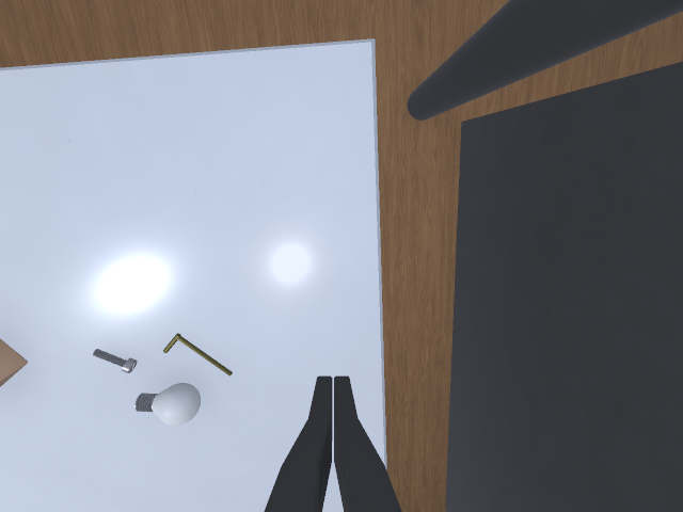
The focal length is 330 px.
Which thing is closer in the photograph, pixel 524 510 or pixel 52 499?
pixel 52 499

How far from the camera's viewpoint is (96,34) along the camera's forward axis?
3.091 feet

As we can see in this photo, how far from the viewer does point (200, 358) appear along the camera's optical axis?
23.4 centimetres

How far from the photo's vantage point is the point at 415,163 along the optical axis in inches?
40.49

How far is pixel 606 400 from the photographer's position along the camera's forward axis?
1.517ft

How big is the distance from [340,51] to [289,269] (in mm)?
127

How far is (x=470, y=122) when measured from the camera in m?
0.921

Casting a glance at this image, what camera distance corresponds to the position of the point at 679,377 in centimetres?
35.5

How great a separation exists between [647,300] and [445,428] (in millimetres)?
1137

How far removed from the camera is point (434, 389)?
4.184 feet

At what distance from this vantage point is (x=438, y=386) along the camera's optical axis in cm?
127.1

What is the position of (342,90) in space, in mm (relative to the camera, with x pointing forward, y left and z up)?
(181, 0, 91)

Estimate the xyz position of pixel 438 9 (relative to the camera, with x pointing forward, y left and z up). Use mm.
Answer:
(906, -264, 674)

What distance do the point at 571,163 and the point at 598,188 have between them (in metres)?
0.071

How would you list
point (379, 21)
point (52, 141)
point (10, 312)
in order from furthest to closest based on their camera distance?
point (379, 21)
point (10, 312)
point (52, 141)

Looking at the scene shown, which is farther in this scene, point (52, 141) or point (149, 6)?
point (149, 6)

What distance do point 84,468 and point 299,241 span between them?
262 mm
